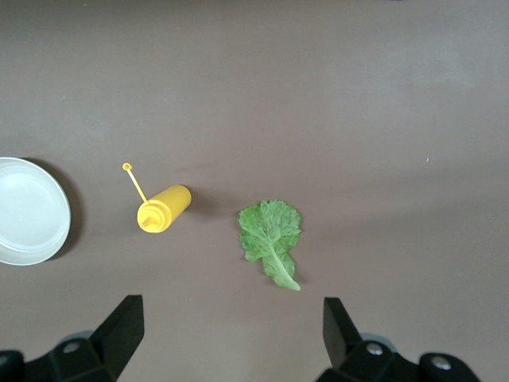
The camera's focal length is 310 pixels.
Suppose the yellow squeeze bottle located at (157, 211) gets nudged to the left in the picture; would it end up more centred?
no

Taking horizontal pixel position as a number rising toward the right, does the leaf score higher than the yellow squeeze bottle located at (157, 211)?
yes

